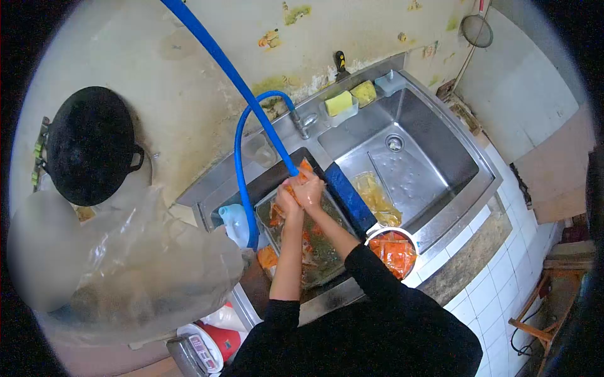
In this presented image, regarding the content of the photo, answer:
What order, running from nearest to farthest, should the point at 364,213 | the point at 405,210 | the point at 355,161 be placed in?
the point at 364,213 → the point at 405,210 → the point at 355,161

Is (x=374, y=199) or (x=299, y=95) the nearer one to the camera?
(x=299, y=95)

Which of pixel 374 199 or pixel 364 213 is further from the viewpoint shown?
pixel 374 199

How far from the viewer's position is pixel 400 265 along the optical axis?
0.466 metres

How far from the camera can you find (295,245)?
1.473ft

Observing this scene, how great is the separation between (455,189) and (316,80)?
86.4cm

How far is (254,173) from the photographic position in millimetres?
713

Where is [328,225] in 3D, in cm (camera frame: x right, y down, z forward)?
(5.6, 7.3, 46.3)

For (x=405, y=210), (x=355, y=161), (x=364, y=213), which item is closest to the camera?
(x=364, y=213)

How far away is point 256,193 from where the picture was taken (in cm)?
84.6

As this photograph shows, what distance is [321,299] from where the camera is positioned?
0.573 metres

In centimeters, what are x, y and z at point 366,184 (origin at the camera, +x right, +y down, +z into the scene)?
(30.1, -5.5, 92.5)

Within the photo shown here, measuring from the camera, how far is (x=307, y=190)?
0.509 metres

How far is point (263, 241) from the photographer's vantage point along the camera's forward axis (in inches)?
34.67

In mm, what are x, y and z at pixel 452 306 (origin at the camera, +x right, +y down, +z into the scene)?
(1146, 875, 989)

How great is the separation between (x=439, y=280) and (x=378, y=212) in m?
0.907

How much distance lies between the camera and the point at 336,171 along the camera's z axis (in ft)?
2.211

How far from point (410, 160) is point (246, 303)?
3.353 feet

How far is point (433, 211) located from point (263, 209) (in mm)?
840

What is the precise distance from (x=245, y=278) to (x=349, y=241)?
486 mm

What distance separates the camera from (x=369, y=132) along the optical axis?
1.015 m

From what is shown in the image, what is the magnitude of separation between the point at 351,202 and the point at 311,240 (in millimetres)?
260
